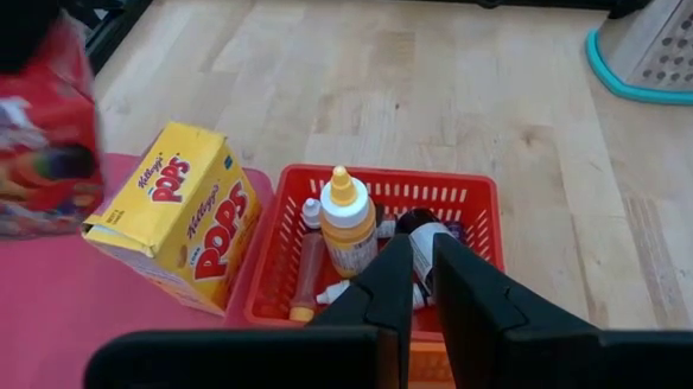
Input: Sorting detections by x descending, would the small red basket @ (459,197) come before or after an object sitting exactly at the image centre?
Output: before
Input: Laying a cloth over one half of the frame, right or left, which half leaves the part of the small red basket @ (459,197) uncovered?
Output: left
